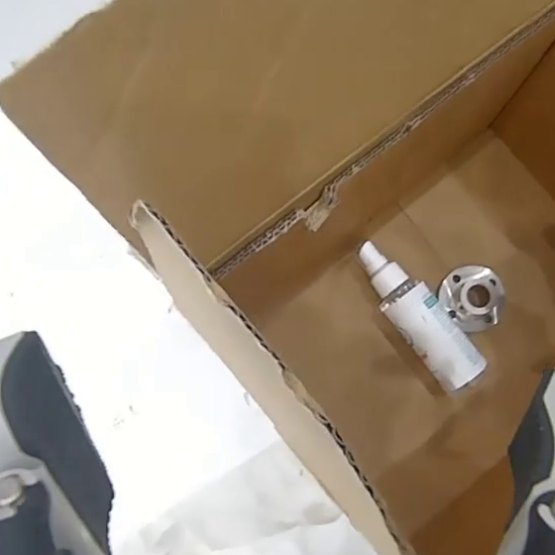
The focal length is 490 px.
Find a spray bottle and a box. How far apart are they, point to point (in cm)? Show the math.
Spray bottle: pixel (439, 342), depth ≈ 36.7 cm
Box: pixel (403, 53), depth ≈ 22.2 cm
Offset across the image ≈ 14.6 cm
Depth offset = 36.7 - 22.2 = 14.5 cm
Total distance = sqrt(offset across the image^2 + depth offset^2) = sqrt(14.6^2 + 14.5^2) = 20.6 cm
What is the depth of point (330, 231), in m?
0.336
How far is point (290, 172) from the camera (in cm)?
23.5
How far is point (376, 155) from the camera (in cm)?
26.6
